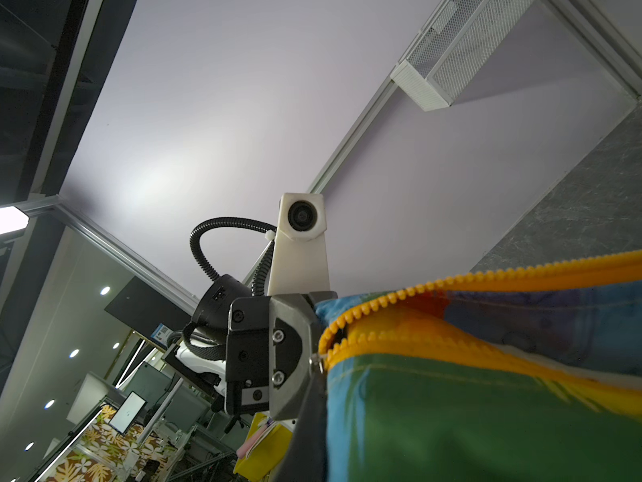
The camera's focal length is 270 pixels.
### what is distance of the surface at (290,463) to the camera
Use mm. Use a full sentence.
As far as I can tell, the surface at (290,463) is 60 mm from the camera.

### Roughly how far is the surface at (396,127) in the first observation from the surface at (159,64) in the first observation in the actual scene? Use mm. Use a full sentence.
The distance separating the surface at (396,127) in the first observation and the surface at (159,64) in the first observation is roughly 544 mm.

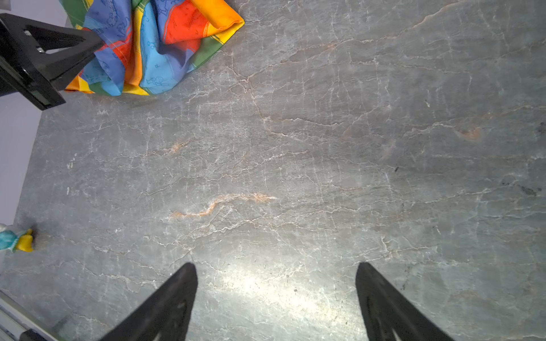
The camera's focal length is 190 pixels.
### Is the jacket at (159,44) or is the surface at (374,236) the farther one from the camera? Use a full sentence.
Of the jacket at (159,44) and the surface at (374,236), the one farther from the camera is the jacket at (159,44).

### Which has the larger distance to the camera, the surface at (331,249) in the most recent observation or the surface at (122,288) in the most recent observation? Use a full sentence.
Of the surface at (331,249) in the most recent observation and the surface at (122,288) in the most recent observation, the more distant from the viewpoint is the surface at (122,288) in the most recent observation.

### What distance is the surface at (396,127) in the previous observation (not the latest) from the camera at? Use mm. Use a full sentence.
The surface at (396,127) in the previous observation (not the latest) appears at a camera distance of 579 mm.

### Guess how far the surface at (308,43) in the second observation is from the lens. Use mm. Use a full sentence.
The range from the camera to the surface at (308,43) in the second observation is 262 mm.

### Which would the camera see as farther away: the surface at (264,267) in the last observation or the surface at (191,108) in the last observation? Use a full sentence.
From the camera's viewpoint, the farther of the surface at (264,267) in the last observation and the surface at (191,108) in the last observation is the surface at (191,108) in the last observation.

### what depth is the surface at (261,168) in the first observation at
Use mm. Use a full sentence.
The camera is separated from the surface at (261,168) in the first observation by 645 mm.

